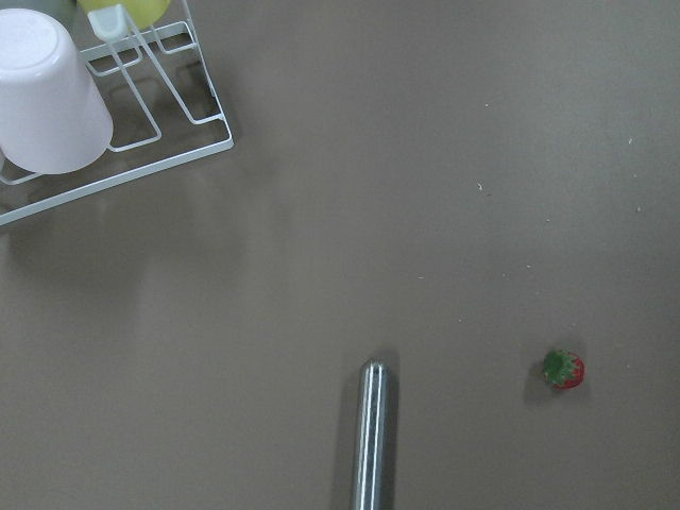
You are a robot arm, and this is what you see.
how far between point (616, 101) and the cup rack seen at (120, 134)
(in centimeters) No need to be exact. About 48 cm apart.
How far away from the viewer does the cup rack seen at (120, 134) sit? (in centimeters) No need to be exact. Roughly 45 cm from the viewpoint.
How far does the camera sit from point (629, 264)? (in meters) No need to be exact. 0.45 m or so.
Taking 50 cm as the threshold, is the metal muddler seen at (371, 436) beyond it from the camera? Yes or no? No.
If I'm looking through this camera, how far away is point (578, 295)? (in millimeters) About 443 mm from the camera.
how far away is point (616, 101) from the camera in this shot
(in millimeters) Depth: 499 mm.
